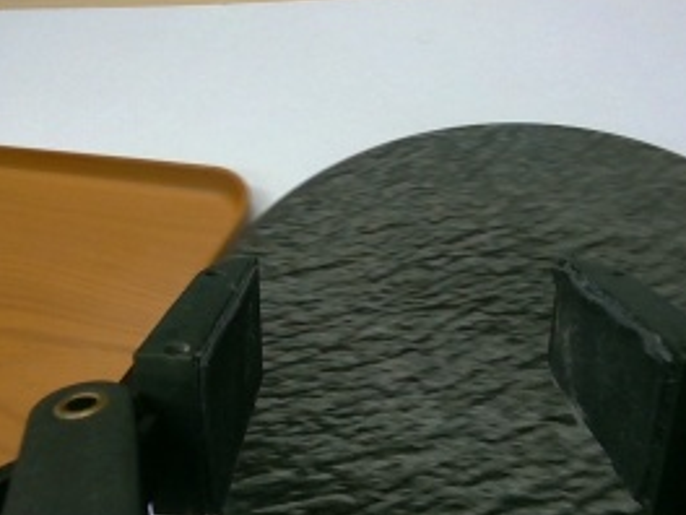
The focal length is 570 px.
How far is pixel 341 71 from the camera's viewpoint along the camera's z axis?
0.360 metres

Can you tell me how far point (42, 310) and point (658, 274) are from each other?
248 millimetres

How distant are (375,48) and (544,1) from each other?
0.120 metres

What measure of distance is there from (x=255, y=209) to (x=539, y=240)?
0.440ft

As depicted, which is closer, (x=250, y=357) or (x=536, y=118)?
(x=250, y=357)

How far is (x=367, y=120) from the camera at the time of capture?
31.5 cm

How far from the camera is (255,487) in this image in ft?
0.545

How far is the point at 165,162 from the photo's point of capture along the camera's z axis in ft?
0.978

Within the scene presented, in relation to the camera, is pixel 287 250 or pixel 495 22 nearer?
pixel 287 250

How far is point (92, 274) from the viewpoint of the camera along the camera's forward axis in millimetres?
260

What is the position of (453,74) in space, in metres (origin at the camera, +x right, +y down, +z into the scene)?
(0.065, -0.108, 0.332)

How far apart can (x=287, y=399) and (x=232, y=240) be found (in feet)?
0.283

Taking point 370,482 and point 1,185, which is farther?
point 1,185

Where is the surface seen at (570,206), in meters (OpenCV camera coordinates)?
(0.090, -0.020, 0.222)

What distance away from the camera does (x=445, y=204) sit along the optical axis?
0.238 metres

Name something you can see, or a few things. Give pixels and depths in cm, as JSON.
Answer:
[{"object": "plate", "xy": [435, 342], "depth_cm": 19.5}]

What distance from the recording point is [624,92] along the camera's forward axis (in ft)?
0.955

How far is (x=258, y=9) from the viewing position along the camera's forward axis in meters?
0.462
